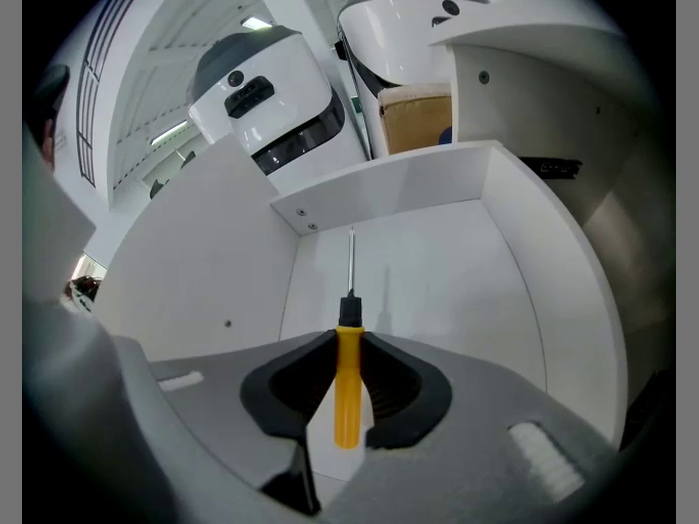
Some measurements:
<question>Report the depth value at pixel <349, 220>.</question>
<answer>0.223 m</answer>
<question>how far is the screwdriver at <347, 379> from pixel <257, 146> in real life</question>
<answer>0.652 m</answer>
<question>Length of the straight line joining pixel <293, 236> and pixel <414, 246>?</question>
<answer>0.178 m</answer>
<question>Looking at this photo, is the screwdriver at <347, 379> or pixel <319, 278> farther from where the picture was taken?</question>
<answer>pixel <319, 278></answer>
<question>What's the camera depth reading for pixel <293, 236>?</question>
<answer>0.235 m</answer>
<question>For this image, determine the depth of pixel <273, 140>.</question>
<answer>0.419 m</answer>
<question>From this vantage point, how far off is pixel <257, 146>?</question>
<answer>0.418 m</answer>
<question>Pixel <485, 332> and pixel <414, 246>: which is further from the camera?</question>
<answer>pixel <414, 246></answer>
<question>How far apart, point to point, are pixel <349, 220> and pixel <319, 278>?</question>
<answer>0.094 m</answer>
